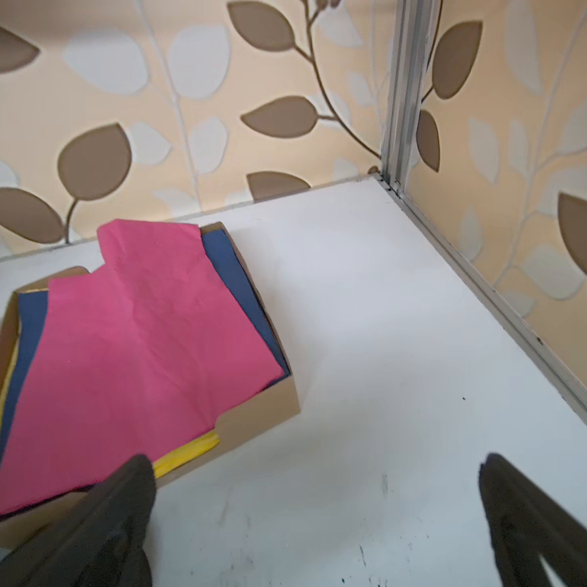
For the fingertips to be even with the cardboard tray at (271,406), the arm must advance 4.9in.
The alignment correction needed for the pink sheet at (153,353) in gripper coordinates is 4.8in left and 2.5in down.
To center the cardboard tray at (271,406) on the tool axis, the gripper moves 1.3in left and 3.9in down.
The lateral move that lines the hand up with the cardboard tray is 1.3in left.
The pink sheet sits 9.8in from the camera.
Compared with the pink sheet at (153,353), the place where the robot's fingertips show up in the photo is lower.
